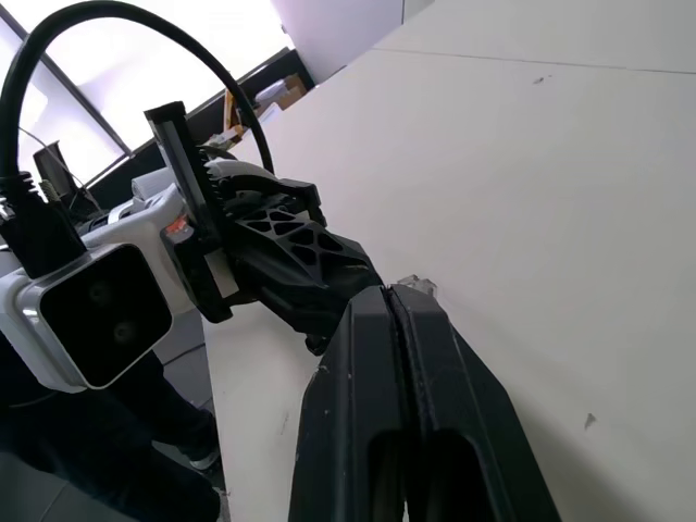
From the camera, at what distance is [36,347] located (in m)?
0.138

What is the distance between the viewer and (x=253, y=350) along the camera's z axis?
313 mm

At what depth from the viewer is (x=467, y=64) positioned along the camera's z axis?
46.7 centimetres

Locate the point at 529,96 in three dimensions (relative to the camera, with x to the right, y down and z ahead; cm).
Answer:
(15.3, -13.3, 34.9)

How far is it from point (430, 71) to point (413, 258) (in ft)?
1.064

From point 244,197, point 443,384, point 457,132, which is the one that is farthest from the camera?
point 457,132

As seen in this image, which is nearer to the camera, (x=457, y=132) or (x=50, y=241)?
(x=50, y=241)

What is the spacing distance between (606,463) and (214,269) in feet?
0.529

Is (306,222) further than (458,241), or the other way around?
(458,241)

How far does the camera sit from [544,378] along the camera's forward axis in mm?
186

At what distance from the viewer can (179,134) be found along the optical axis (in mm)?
146

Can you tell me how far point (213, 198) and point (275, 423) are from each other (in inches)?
6.26

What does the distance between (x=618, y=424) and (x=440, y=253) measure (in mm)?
137

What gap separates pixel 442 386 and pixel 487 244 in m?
0.210

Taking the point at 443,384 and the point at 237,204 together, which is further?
the point at 237,204

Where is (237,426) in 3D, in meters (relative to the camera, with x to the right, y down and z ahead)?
(-0.066, 0.107, 0.272)

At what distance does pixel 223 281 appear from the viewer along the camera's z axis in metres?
0.167

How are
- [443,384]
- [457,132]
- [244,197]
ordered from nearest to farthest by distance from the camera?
[443,384]
[244,197]
[457,132]

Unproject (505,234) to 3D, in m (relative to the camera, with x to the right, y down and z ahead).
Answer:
(0.097, -0.014, 0.255)

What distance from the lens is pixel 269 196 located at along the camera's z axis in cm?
19.6

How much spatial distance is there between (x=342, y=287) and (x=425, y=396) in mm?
72

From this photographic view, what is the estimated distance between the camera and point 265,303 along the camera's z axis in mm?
161

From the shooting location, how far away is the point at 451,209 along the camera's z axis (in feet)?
0.981
